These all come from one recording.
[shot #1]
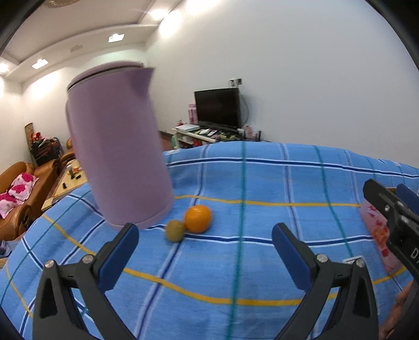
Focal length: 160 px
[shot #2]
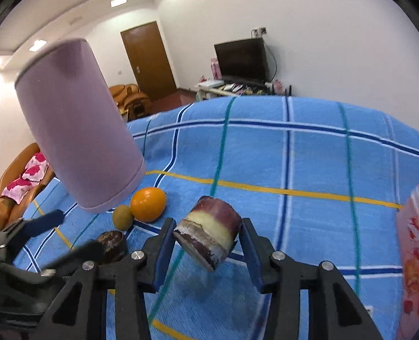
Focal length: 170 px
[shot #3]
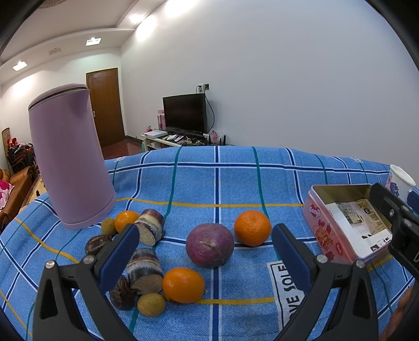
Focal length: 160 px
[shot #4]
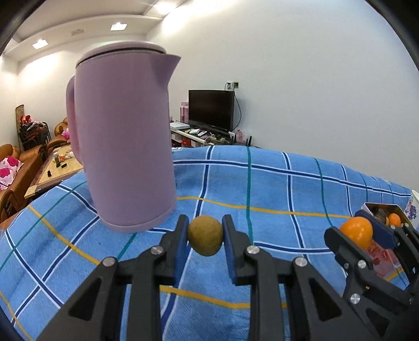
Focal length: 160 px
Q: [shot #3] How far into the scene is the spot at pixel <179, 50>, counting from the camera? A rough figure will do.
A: 1587 millimetres
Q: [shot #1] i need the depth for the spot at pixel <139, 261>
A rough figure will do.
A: 163 millimetres
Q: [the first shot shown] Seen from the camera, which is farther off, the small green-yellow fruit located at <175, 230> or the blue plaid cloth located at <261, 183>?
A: the blue plaid cloth
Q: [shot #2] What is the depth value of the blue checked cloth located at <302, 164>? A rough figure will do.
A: 172 millimetres
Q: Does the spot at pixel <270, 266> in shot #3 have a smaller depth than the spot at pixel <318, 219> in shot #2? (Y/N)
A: N
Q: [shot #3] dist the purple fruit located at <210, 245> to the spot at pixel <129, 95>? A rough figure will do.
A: 4042 millimetres
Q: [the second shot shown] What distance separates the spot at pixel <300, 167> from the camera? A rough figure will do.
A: 172 millimetres
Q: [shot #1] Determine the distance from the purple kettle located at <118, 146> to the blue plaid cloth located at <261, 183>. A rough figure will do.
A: 223 millimetres
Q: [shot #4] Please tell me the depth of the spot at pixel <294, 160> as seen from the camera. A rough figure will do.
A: 285 millimetres
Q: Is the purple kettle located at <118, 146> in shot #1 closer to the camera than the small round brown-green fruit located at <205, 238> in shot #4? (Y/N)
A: N
